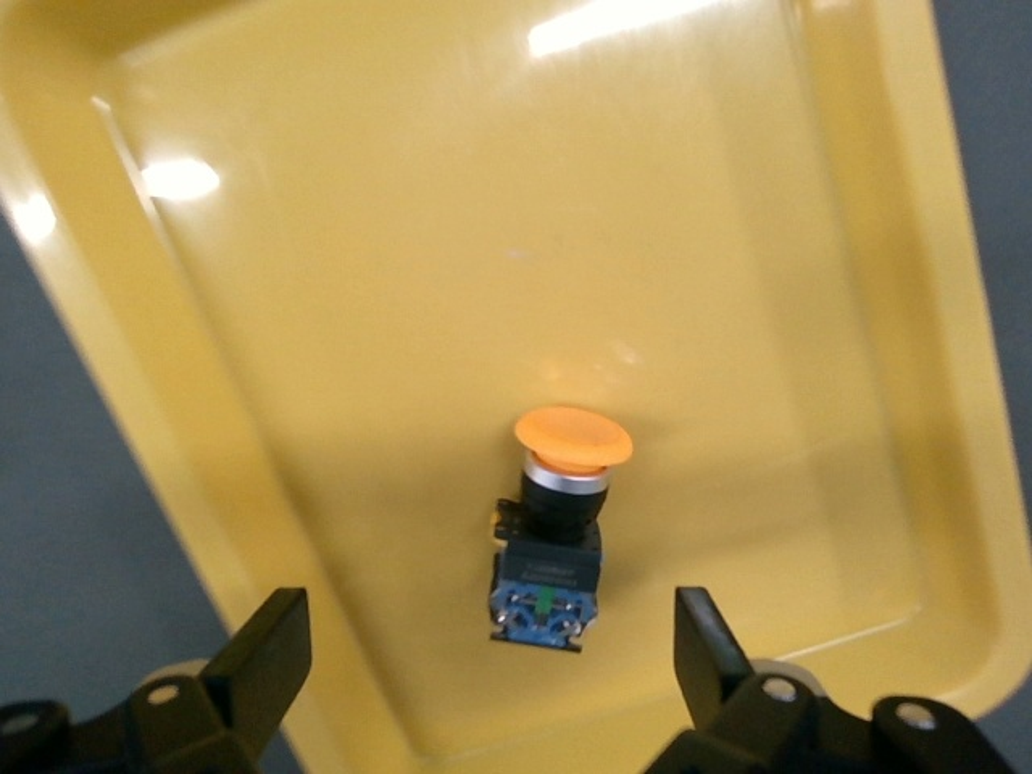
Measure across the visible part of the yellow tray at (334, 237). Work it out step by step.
Physical size ≈ 28.1 cm
Edges: (100, 386), (998, 386)
Apparent size = 998 − 100 = 898 px
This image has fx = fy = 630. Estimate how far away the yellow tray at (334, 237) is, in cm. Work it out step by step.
Distance = focal length × physical size / apparent size = 630 × 28.1 / 898 = 19.7 cm
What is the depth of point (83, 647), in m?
0.250
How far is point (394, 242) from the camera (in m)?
0.209
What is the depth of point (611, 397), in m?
0.221
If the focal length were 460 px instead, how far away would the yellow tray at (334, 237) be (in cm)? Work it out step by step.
Distance = focal length × physical size / apparent size = 460 × 28.1 / 898 = 14.4 cm
